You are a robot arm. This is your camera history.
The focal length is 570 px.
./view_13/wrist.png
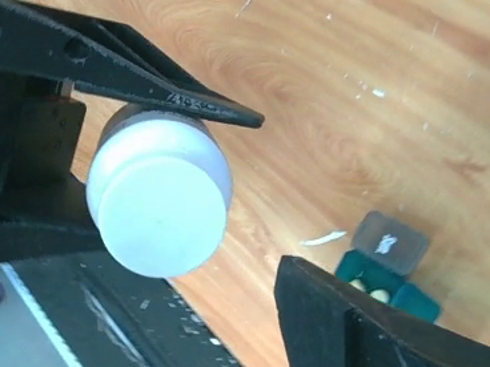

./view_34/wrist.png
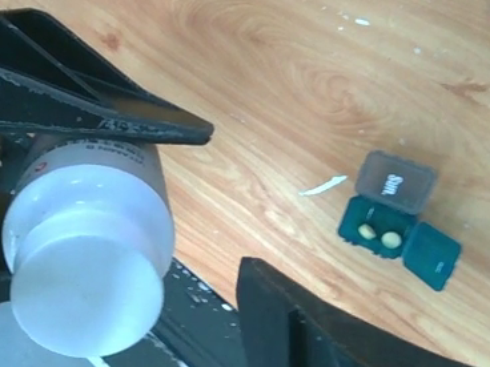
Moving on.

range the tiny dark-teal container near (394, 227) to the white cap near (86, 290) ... 0.27 m
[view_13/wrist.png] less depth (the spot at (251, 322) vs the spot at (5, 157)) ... the spot at (5, 157)
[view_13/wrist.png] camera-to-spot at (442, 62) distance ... 0.40 m
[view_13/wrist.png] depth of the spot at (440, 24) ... 0.40 m
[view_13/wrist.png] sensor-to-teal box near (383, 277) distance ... 0.39 m
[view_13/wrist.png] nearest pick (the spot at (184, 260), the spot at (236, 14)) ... the spot at (184, 260)
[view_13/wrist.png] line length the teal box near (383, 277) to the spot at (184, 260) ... 0.24 m
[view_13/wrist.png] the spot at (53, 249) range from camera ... 0.21 m
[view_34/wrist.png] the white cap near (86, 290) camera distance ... 0.14 m
